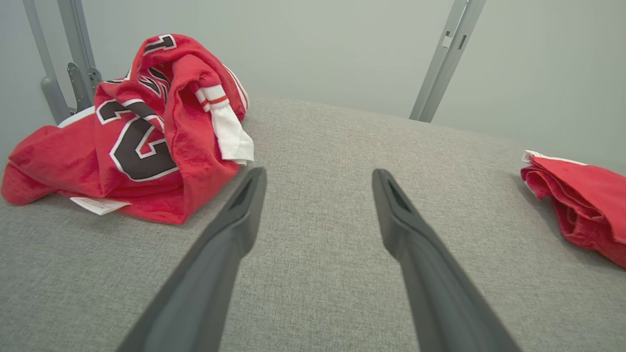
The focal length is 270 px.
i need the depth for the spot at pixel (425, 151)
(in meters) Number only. 0.370
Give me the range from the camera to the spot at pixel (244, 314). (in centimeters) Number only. 17.5
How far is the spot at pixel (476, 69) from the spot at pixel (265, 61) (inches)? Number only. 22.8
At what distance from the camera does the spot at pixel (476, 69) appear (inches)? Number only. 27.8
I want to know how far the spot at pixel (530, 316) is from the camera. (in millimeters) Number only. 204
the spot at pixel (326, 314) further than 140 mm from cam Yes.
